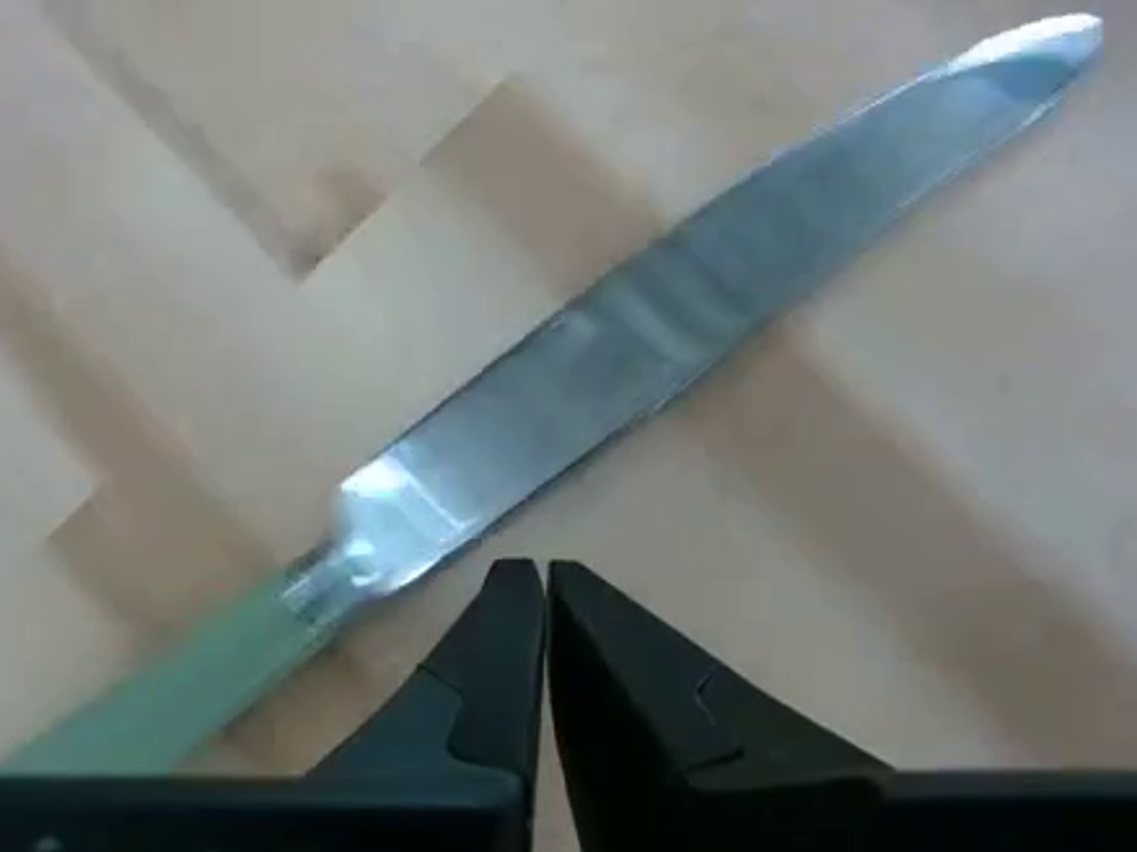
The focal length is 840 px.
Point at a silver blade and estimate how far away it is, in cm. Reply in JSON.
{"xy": [646, 332], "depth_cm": 11.5}
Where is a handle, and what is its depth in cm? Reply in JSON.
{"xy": [133, 734], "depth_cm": 12.2}
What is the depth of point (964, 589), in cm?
10.7
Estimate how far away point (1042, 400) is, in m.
0.107
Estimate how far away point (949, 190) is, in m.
0.111
